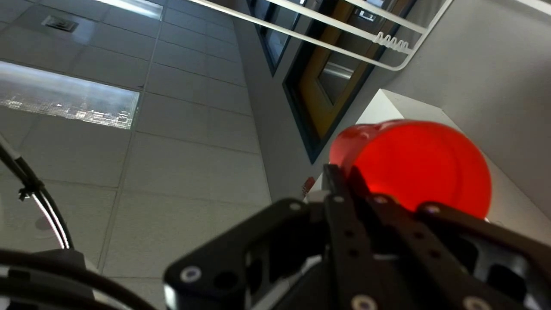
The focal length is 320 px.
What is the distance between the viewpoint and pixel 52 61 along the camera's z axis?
6.955 feet

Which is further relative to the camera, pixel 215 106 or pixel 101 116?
pixel 215 106

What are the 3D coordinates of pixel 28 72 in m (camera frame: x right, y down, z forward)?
(-1.541, -0.515, 1.954)

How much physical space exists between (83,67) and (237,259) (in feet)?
8.50

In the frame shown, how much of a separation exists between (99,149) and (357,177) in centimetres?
192.4

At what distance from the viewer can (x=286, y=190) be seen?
2152 millimetres

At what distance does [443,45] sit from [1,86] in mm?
2266

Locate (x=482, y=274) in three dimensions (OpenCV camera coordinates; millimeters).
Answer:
(67, 39, 104)

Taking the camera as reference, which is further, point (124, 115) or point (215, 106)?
point (215, 106)

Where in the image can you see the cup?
(424, 165)

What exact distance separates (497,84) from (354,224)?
1.05m

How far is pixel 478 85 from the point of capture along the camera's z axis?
0.98m

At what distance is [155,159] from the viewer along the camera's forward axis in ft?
6.18

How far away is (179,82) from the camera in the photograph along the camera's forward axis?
2.58 metres

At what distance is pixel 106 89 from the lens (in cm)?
214.9

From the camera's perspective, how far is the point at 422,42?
1.24 meters

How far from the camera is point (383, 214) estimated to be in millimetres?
116

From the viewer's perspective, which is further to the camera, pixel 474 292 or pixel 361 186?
pixel 361 186
